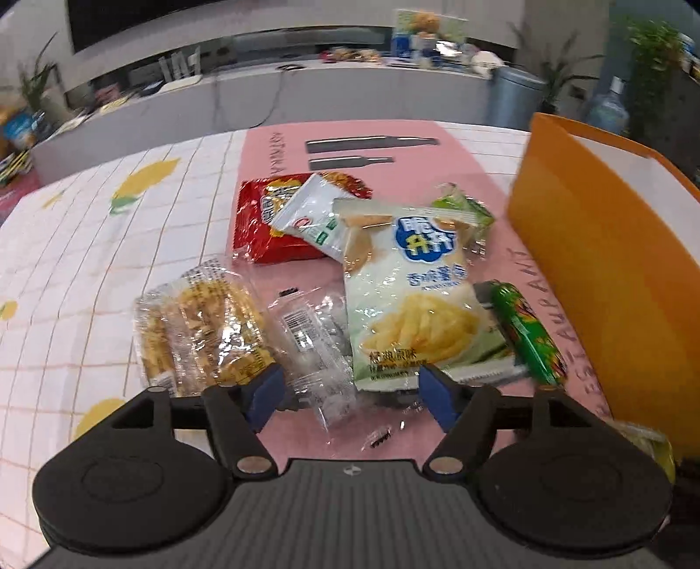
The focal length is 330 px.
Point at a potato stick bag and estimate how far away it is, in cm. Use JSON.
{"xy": [414, 310], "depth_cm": 17.1}
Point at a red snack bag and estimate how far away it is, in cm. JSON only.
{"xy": [261, 198], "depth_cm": 24.5}
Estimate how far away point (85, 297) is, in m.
0.215
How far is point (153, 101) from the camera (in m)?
1.043
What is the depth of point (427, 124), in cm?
43.2
